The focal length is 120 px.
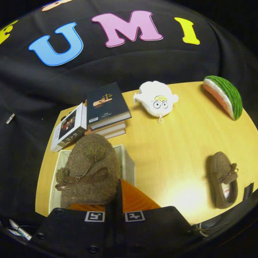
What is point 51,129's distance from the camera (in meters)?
0.823

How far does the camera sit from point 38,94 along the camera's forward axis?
588 mm

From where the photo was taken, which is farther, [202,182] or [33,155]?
[33,155]

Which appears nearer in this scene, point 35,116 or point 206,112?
point 206,112

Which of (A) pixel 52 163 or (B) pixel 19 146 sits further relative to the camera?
(B) pixel 19 146

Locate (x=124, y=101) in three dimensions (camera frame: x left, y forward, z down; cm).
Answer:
(1.5, 43.4, -11.9)

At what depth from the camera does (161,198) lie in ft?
0.965

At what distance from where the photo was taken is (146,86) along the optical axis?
47.5 cm

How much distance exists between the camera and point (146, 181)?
1.131ft

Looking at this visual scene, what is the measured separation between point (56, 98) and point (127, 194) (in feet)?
2.653

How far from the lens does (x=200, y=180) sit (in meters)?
0.295

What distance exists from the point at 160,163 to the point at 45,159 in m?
0.580

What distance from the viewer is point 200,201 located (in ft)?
0.805

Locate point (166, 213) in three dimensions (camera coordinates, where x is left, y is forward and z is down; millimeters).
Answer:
(-29, 58, 66)

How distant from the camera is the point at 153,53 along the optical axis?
0.555 metres

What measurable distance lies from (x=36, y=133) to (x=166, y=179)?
3.212 feet

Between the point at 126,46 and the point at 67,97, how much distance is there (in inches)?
20.85
